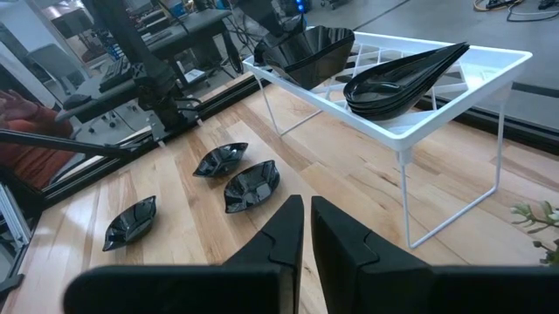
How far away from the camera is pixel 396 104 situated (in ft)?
0.739

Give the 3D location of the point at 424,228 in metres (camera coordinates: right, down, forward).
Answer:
(0.154, 0.074, 0.298)

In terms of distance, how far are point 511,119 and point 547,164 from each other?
0.236ft

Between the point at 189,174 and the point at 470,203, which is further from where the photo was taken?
the point at 189,174

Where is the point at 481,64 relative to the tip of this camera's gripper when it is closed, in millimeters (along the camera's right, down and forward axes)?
(166, -102, 136)

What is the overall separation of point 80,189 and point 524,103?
2.050 m

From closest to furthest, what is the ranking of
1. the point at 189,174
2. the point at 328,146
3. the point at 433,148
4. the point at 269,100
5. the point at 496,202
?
1. the point at 496,202
2. the point at 433,148
3. the point at 328,146
4. the point at 189,174
5. the point at 269,100

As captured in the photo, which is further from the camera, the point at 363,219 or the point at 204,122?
the point at 204,122

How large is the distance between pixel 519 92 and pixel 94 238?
83.73 inches

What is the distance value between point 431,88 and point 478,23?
312.5cm

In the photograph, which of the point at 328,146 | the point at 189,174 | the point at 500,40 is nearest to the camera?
the point at 328,146

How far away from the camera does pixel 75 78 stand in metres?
3.154

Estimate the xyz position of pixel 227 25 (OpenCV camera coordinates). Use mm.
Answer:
(-235, -601, 1269)

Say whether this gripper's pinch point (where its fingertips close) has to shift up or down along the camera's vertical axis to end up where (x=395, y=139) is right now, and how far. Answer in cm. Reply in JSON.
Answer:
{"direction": "up", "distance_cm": 3.2}

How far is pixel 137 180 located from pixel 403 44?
1.816ft

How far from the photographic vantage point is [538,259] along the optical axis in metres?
0.246

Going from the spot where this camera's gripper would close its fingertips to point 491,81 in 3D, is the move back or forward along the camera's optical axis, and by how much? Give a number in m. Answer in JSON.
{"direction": "forward", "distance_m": 0.104}

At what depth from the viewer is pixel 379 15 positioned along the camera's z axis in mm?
3464

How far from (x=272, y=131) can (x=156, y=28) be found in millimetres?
1127

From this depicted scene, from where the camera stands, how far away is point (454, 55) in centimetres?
23.2

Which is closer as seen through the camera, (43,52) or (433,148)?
(433,148)

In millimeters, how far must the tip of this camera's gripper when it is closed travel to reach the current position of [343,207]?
258

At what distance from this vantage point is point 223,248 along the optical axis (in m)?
0.369

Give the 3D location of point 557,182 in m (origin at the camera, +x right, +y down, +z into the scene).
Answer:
(0.288, 0.025, 0.290)

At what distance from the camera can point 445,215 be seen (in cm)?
30.2

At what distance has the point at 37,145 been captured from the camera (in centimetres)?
62.3

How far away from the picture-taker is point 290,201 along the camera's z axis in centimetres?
10.0
